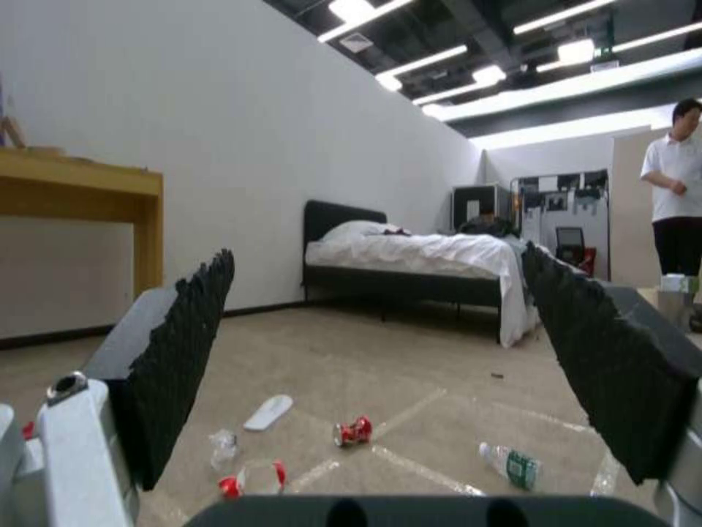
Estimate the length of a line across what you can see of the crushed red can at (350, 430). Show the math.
True size ≈ 12.6 cm
Opposite edges: (332, 434), (371, 427)
Size in pixels = √((371 - 332)² + (434 - 427)²) = 40 px
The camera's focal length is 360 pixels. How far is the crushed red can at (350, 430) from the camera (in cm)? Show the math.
Distance from the camera = focal length × true size / size in pixels = 360 × 12.6 / 40 = 113.4 cm
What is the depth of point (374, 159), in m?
4.463
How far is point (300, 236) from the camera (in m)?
3.535
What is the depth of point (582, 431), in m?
1.227
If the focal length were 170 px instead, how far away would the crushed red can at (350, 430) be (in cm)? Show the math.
Distance from the camera = focal length × true size / size in pixels = 170 × 12.6 / 40 = 53.5 cm
